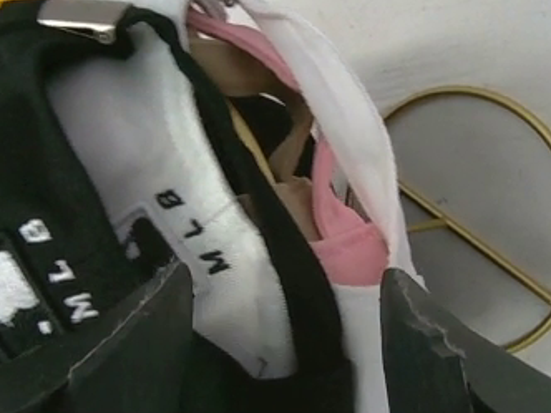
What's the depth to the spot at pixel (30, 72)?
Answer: 15.8 centimeters
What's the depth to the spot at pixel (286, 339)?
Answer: 15.8 centimeters
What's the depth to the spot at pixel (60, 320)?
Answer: 14.8 centimeters
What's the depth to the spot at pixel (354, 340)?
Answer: 16.7 centimeters
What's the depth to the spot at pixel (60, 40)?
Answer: 16.4 centimeters
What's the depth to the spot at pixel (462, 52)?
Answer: 32.7 centimeters
